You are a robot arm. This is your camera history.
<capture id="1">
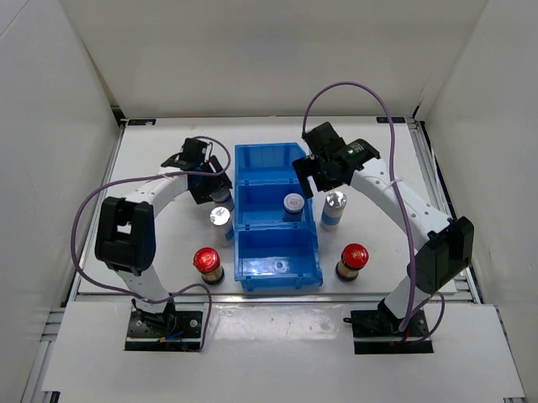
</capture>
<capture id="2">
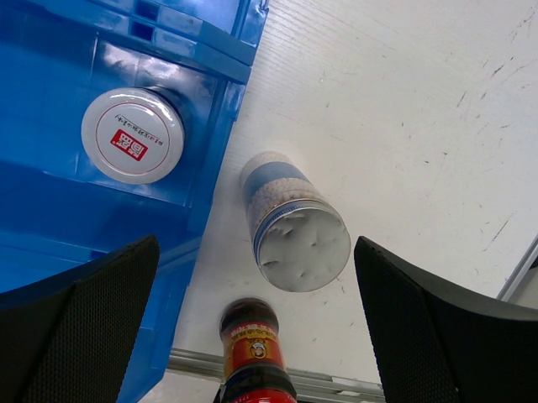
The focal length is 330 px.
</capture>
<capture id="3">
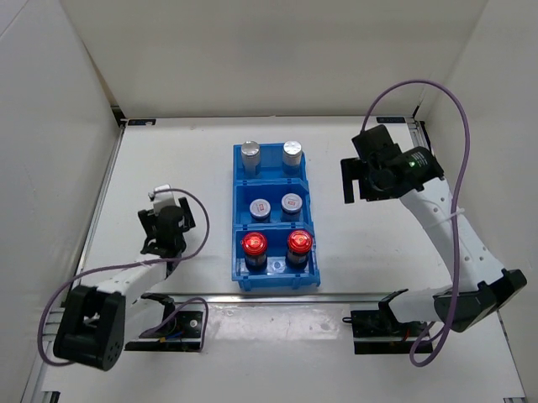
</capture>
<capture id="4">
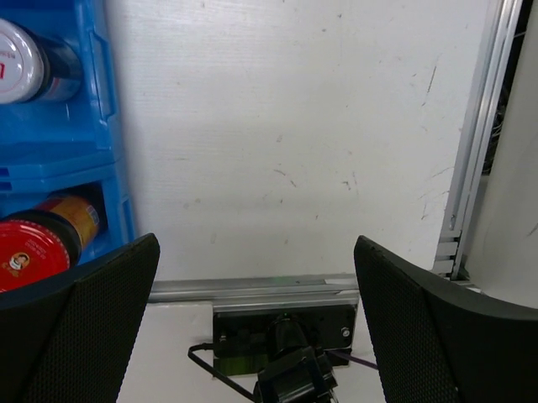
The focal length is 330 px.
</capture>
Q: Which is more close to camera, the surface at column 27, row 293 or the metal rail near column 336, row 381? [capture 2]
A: The surface at column 27, row 293
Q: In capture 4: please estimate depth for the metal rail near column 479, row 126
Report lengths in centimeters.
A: 43.3 cm
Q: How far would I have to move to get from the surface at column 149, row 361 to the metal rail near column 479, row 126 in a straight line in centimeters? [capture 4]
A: 54.7 cm
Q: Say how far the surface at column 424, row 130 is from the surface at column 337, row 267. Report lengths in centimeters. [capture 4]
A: 20.7 cm
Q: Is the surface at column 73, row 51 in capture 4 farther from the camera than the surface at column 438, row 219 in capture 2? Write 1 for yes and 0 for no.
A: 0
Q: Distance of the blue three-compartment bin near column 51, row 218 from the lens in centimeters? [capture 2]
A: 23.0 cm
